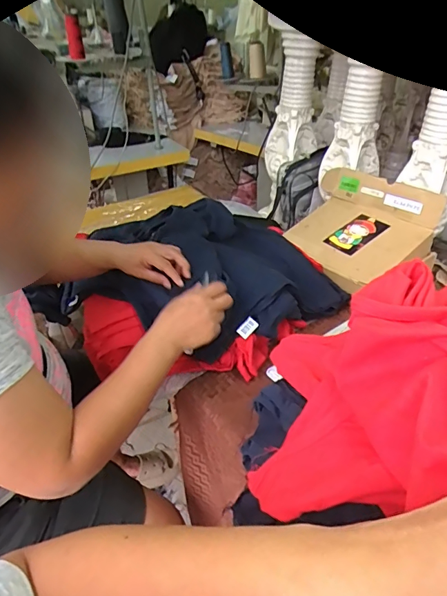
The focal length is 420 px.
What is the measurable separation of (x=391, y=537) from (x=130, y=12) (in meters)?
1.506

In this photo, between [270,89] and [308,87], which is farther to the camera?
[270,89]

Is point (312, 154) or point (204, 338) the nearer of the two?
point (204, 338)

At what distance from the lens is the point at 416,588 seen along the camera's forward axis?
177 millimetres

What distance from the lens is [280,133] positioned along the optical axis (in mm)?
1157

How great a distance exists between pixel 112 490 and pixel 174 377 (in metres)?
0.205

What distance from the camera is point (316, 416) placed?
0.391 m

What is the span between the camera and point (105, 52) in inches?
60.89

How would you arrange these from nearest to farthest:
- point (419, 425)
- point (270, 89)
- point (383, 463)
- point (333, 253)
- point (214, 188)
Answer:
1. point (419, 425)
2. point (383, 463)
3. point (333, 253)
4. point (270, 89)
5. point (214, 188)

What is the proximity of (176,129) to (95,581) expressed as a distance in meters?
1.765

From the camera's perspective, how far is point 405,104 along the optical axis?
4.506 feet

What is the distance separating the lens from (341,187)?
0.998 m

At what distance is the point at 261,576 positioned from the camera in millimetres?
209

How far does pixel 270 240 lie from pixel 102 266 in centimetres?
38.1

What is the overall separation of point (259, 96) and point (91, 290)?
3.820 feet

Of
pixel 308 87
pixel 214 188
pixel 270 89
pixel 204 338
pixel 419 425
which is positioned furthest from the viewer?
pixel 214 188

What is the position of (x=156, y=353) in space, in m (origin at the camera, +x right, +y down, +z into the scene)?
(-0.090, 0.075, 0.566)

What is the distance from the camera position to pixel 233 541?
23.4 centimetres

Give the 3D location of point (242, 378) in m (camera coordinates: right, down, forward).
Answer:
(0.032, 0.134, 0.702)

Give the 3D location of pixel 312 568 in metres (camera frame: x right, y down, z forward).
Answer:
(0.042, 0.128, 0.199)

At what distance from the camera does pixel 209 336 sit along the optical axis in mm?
610

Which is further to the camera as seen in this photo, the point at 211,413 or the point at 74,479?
the point at 211,413

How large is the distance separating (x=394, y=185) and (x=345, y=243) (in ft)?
0.564
